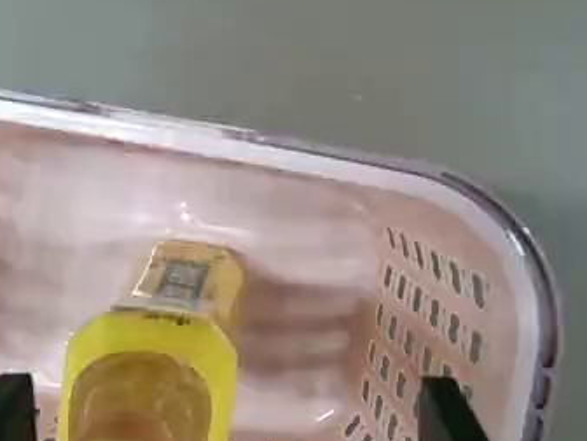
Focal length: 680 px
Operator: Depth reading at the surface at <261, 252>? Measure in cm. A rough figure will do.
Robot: 40
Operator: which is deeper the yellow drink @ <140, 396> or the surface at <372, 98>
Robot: surface at <372, 98>
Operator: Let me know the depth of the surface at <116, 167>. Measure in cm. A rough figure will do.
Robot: 39
